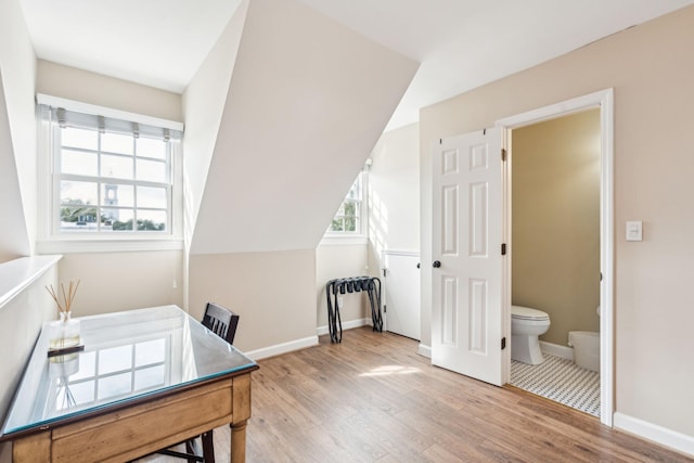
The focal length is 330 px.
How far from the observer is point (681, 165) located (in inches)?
74.4

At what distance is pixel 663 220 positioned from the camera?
1950 mm

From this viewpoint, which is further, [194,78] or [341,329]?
[341,329]

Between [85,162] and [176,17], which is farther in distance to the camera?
[85,162]

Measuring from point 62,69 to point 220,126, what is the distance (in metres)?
1.51

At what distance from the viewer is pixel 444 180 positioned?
2.98 meters

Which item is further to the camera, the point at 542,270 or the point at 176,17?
the point at 542,270

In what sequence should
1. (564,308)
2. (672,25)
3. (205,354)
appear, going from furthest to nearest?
(564,308) → (672,25) → (205,354)

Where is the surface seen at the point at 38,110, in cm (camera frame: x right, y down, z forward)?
(-232, -91, 245)

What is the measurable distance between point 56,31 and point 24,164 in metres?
0.91

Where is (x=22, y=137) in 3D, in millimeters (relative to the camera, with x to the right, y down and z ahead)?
(-1982, -576, 1990)

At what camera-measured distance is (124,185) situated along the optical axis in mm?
2896

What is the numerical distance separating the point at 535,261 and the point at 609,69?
200 centimetres

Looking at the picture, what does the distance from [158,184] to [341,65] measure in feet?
6.65

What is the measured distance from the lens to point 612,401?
2088 millimetres

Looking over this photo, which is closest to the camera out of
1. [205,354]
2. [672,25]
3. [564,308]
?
[205,354]

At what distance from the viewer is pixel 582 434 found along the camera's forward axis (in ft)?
6.57

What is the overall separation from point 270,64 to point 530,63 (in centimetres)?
193

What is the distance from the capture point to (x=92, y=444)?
0.90 meters

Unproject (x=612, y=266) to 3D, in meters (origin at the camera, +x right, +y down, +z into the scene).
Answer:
(1.72, 0.23, 2.12)

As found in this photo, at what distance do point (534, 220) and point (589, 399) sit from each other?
1.79m

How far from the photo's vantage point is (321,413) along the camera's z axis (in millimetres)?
2240

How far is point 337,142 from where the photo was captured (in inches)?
111
